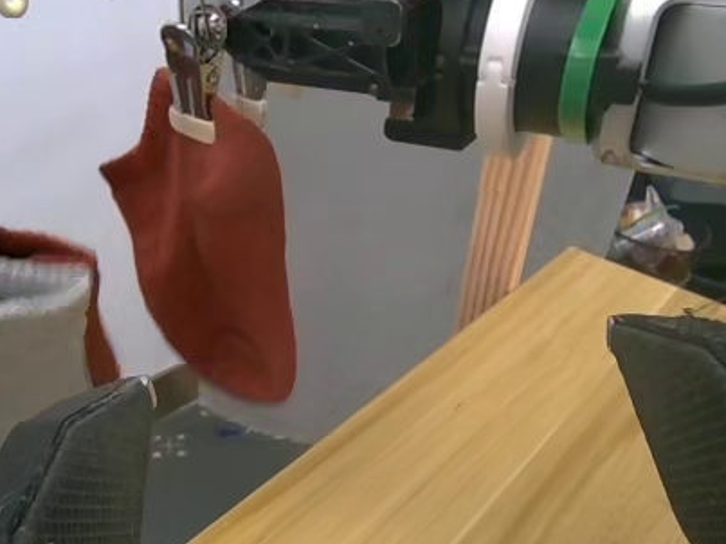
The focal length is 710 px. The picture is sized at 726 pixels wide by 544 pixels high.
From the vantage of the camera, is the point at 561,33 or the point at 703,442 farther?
the point at 561,33

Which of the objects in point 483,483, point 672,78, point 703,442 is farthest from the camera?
point 483,483

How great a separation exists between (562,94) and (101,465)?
19.3 cm

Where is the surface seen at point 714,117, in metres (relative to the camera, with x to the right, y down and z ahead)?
(0.106, -0.046, 0.222)

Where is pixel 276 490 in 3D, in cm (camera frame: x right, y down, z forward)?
(-5.0, 12.7, 40.3)

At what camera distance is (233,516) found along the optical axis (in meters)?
0.382

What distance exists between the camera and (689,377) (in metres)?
0.085

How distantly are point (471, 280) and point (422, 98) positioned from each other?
40.2 centimetres

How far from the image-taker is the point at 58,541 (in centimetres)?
6.7

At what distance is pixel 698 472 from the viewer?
0.083m

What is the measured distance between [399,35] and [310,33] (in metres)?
0.031

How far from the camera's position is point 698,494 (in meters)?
0.084

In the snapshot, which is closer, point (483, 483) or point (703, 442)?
point (703, 442)

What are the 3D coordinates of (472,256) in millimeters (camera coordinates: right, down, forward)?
(96, -14, 625)

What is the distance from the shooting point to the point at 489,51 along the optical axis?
0.231m

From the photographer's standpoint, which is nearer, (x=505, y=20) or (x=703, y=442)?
(x=703, y=442)

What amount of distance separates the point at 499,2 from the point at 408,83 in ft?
0.121

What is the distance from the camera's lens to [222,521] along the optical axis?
377 mm

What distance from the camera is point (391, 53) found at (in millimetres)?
234

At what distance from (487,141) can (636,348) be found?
6.08 inches

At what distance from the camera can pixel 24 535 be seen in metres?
0.062

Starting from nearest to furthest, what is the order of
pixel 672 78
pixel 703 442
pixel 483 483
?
pixel 703 442 < pixel 672 78 < pixel 483 483

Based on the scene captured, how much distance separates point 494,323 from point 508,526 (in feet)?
0.695
